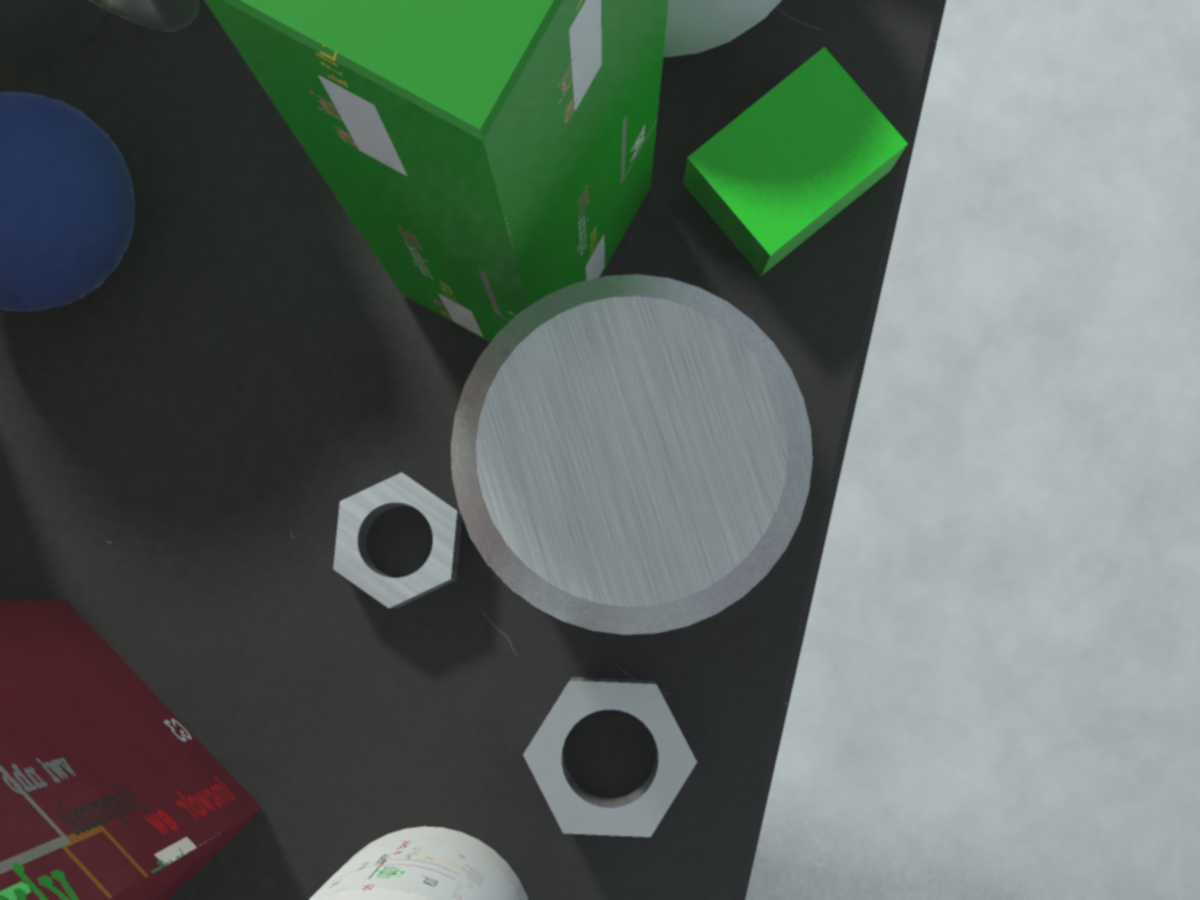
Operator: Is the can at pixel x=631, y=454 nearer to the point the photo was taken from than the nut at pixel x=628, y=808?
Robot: yep
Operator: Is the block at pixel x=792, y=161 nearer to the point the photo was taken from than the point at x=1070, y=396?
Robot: yep
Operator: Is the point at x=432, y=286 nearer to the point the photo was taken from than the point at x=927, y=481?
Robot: yep
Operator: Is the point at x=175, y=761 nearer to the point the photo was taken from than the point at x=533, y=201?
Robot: nope
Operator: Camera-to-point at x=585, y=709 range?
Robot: Roughly 34.6 cm from the viewpoint.
